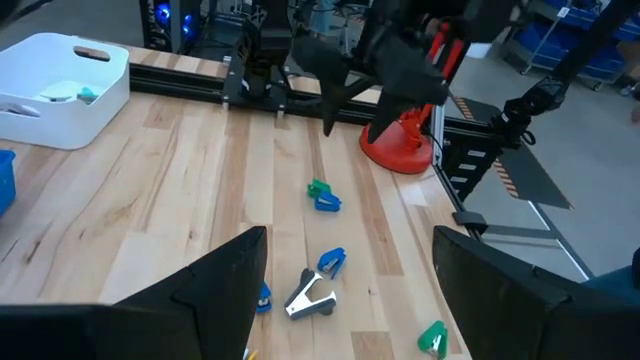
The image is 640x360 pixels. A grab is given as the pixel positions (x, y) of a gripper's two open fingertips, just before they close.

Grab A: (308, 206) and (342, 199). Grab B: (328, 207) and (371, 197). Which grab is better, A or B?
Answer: A

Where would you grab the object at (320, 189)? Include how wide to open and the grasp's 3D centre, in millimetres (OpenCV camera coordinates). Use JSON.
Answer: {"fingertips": [[301, 208], [348, 197]], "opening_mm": 84, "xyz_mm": [6, 30, 495]}

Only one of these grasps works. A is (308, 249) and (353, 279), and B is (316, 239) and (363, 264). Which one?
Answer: A

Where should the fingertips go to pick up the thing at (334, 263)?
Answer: [[314, 253], [347, 271]]

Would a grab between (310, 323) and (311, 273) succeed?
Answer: Yes

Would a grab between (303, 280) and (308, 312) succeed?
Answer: No

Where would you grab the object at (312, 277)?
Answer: [[285, 287], [341, 311]]

